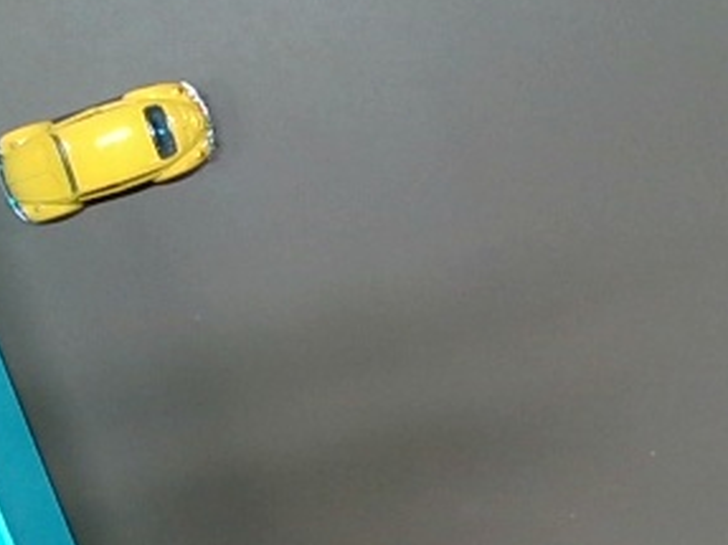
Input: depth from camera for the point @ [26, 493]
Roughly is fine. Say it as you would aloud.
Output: forty-eight centimetres
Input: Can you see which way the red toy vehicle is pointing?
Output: There's no red toy vehicle in view, but there is a yellow one.
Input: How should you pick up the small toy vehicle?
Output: Grip it gently across its sides and lift straight up, since it may roll if pushed along its length.
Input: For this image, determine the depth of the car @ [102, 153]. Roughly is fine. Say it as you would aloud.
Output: forty-eight centimetres
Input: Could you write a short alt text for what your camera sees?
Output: A small toy car near the upper left of a plain grey surface, with a teal edge at the lower left.
